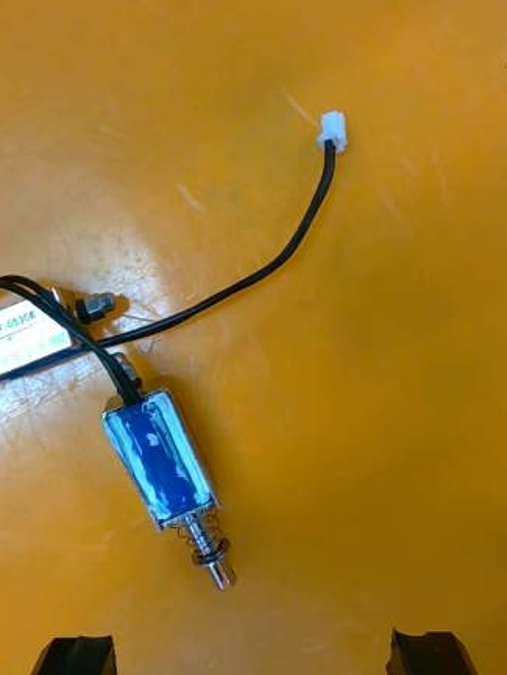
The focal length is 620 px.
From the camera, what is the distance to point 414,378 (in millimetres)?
148

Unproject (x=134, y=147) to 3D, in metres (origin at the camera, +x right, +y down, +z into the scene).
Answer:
(-0.027, -0.044, 0.143)

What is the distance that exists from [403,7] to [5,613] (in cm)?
17.3

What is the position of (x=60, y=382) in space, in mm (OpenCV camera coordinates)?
(-46, 11, 145)

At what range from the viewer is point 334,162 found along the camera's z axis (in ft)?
0.470

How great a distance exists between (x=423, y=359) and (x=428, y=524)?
4.1cm

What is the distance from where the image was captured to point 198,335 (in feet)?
0.478

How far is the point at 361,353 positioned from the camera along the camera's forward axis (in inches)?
5.80

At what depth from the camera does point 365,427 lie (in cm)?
14.8

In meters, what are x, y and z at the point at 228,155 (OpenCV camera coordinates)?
(-0.006, -0.042, 0.144)

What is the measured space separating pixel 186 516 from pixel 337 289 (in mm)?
63

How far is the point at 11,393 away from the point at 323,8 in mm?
115

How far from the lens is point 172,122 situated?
0.143m

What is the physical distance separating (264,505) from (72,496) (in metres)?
0.046

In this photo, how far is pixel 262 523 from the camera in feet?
0.488

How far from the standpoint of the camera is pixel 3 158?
14.2 centimetres

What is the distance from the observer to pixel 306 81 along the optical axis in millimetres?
144
